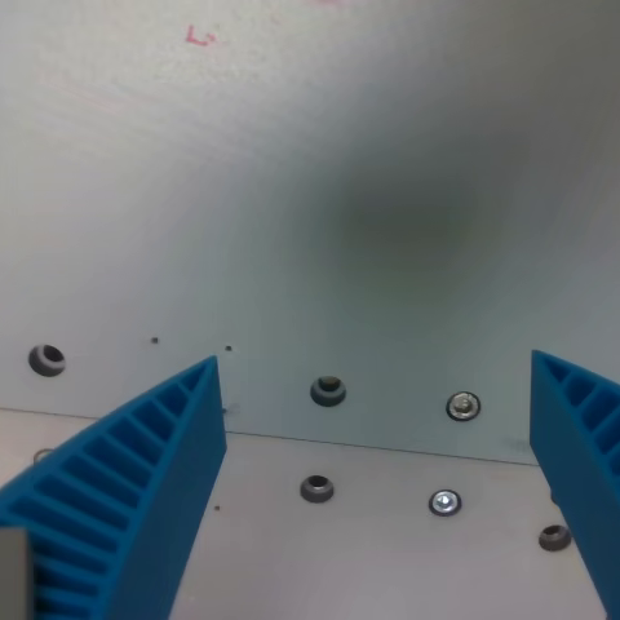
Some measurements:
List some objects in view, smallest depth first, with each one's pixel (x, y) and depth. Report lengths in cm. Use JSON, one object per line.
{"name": "metal screw", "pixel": [463, 406], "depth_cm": 40.6}
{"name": "metal screw", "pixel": [446, 503], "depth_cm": 42.8}

